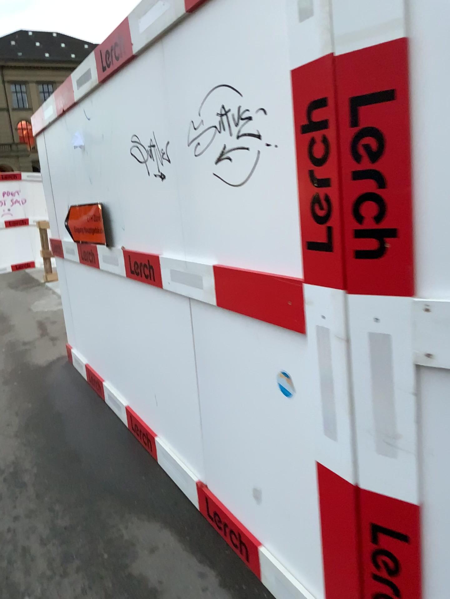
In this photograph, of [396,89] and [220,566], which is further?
[220,566]

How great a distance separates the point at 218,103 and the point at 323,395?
920 mm

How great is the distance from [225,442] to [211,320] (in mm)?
486

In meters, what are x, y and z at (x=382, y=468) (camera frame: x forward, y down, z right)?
(1.17, 0.41, 0.37)

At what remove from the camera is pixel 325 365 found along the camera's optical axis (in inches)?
48.8

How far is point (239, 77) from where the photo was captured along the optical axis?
54.6 inches

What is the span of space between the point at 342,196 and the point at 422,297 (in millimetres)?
273

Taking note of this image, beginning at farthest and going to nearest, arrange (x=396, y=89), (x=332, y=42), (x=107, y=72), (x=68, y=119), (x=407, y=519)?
(x=68, y=119)
(x=107, y=72)
(x=407, y=519)
(x=332, y=42)
(x=396, y=89)

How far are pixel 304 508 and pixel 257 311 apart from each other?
1.99 feet

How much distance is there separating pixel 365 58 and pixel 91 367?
326 centimetres

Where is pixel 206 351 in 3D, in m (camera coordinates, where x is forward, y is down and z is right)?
(1.92, 0.22, -0.07)

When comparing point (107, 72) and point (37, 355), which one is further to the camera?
point (37, 355)

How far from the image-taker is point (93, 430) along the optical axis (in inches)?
121

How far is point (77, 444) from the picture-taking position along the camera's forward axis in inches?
115

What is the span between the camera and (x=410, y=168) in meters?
1.00

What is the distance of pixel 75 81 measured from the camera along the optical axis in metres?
2.87

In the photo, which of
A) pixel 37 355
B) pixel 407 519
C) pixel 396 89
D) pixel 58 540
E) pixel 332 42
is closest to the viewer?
pixel 396 89

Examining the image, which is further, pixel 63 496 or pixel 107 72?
pixel 63 496

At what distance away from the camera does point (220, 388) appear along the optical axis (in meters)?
1.87

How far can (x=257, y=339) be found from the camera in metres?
1.55

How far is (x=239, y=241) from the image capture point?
155cm

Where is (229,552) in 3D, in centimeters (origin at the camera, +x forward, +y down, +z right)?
(195, 102, 2)

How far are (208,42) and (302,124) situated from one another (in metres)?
0.55
